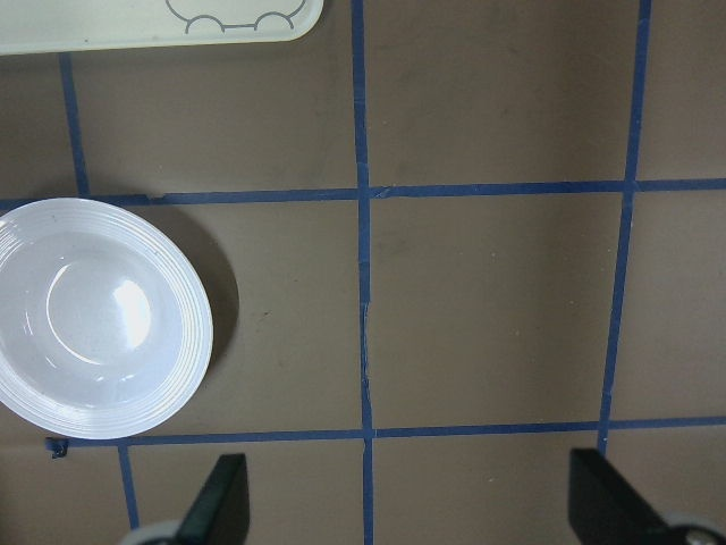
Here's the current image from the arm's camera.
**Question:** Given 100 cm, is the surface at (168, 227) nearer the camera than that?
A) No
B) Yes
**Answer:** B

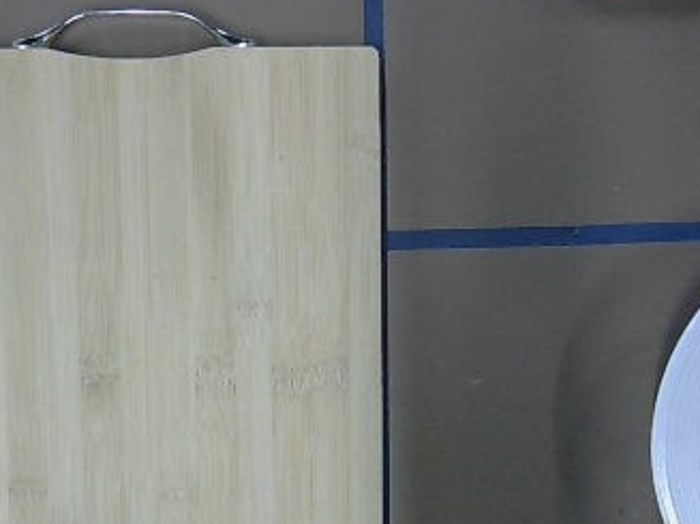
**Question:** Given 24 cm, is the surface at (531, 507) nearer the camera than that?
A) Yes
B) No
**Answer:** B

